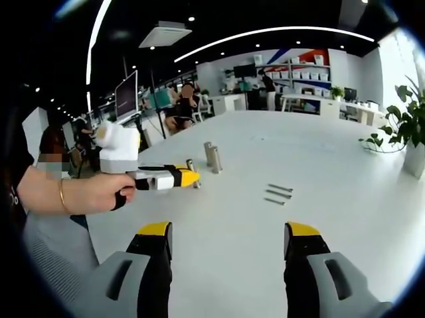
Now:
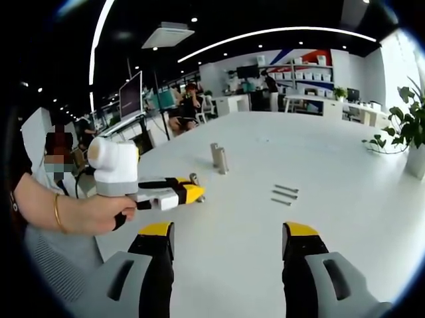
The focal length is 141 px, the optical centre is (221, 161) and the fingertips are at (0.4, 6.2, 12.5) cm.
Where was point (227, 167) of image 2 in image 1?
[221, 166]
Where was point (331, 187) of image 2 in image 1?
[326, 186]
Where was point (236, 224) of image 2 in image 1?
[229, 223]
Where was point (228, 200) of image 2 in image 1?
[221, 199]
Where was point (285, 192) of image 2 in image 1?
[279, 191]
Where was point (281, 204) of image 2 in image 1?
[275, 203]
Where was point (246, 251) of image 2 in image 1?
[240, 251]
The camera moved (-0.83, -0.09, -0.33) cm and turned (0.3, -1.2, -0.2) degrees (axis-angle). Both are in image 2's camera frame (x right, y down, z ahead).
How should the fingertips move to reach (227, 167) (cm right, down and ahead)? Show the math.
Match in image 1: (221, 166)
Lens distortion: small
With the camera's turn undone = (221, 166) rotated by (-0.3, 1.2, 0.2) degrees = (224, 167)
Shift in x = 224 - 227 = -3 px, too small to triangulate
Depth ~ 35.3 cm
Right of the camera ~ 1.6 cm
Down from the camera ~ 1.3 cm
From the fingertips = (right, down, depth) - fingertips = (1.6, 1.3, 35.3) - (0.4, 6.2, 12.5) = (1.2, -4.9, 22.8) cm
Would closing now pinch that exact spot? no
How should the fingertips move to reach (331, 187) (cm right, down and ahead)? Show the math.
Match in image 1: (326, 186)
Lens distortion: too large to triangulate
Depth ~ 23.3 cm
Right of the camera ~ 23.7 cm
Down from the camera ~ 5.5 cm
From the fingertips = (right, down, depth) - fingertips = (23.7, 5.5, 23.3) - (0.4, 6.2, 12.5) = (23.3, -0.7, 10.8) cm
Would closing now pinch that exact spot? no
